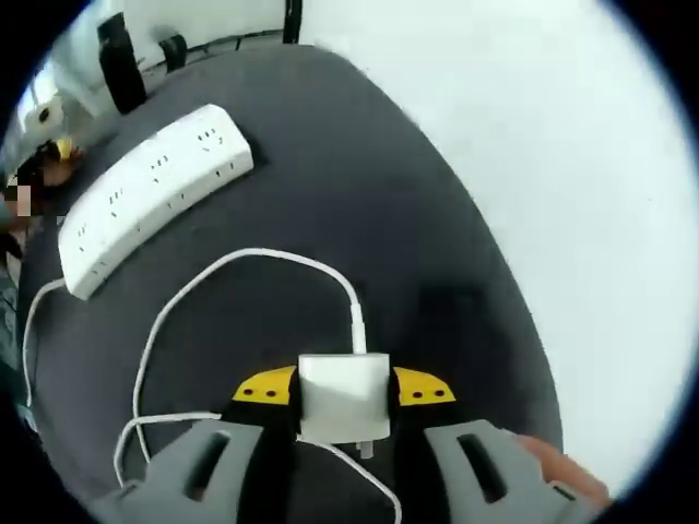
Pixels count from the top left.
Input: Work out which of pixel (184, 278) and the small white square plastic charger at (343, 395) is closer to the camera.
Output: That's the small white square plastic charger at (343, 395).
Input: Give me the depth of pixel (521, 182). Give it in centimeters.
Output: Pixel (521, 182) sits about 15.2 cm away.
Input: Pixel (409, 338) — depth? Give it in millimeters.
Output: I'd estimate 135 mm.
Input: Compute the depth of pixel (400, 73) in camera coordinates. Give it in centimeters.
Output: 22.5 cm from the camera.
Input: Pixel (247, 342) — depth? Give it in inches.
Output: 4.7 in, roughly.
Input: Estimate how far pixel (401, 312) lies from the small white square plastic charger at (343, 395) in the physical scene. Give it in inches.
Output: ~2.8 in
